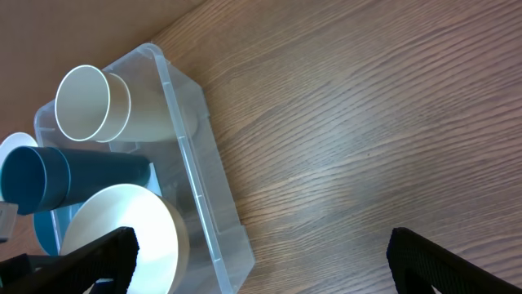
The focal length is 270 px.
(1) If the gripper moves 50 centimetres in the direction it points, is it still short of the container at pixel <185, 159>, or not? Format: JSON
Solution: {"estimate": false}
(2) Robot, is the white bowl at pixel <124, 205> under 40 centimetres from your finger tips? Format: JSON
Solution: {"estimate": true}
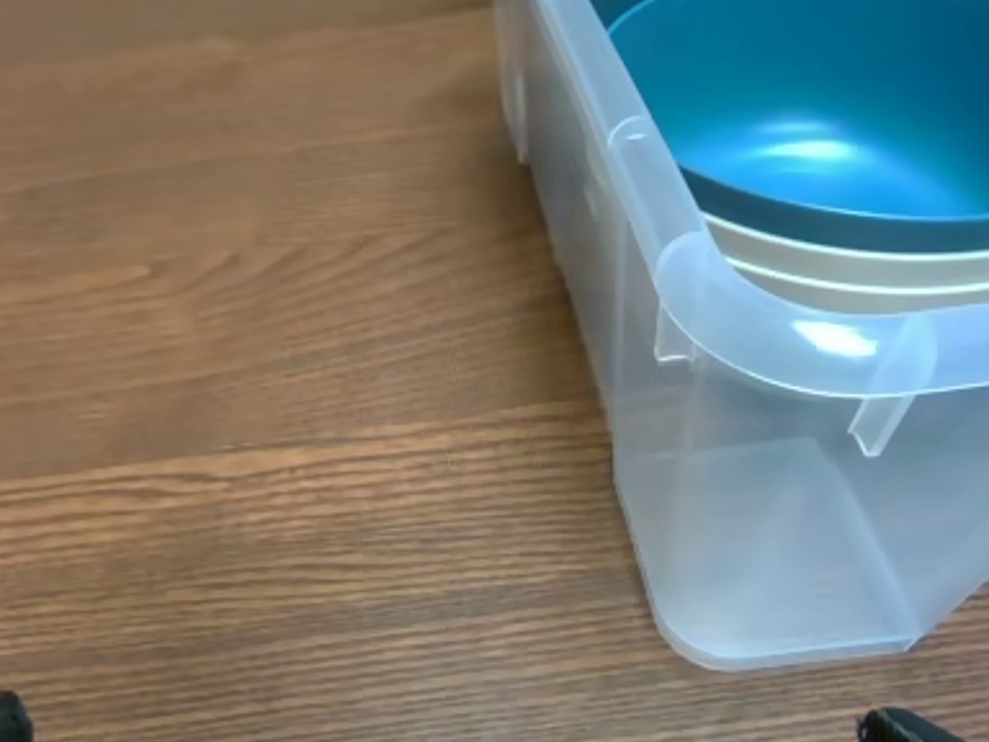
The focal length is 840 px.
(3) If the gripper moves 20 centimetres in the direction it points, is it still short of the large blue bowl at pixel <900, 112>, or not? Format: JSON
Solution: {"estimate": true}
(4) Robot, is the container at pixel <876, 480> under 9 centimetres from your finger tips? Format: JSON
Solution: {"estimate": false}
